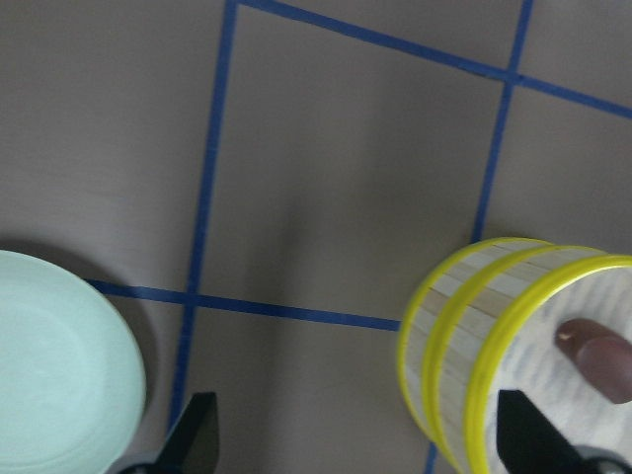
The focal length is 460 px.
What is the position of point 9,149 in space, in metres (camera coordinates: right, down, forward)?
(-0.231, -0.064, 0.338)

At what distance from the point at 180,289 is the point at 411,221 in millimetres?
206

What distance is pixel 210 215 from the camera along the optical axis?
37.6cm

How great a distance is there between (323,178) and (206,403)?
0.903ft

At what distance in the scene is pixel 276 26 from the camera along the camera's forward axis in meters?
0.358

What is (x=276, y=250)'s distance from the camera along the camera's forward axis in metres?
0.392

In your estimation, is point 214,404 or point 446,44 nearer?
point 214,404

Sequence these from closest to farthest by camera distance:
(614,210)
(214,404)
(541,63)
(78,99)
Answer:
(214,404) < (78,99) < (541,63) < (614,210)

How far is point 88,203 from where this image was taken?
35.6cm

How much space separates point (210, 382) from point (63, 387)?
11.5 cm

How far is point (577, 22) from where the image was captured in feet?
1.330

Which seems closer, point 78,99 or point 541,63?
point 78,99

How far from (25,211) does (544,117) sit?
43.7cm

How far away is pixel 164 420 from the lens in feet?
1.310

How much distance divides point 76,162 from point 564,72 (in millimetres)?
415

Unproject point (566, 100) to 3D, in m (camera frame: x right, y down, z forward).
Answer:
(0.218, -0.122, 0.414)

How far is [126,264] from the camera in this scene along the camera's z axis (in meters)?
0.370

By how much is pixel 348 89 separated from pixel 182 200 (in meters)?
0.162

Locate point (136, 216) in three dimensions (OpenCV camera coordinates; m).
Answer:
(-0.148, -0.015, 0.365)

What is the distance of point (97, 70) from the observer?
0.340m

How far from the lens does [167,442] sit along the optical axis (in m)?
0.116

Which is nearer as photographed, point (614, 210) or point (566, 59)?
point (566, 59)

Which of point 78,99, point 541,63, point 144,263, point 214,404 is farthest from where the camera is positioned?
point 541,63
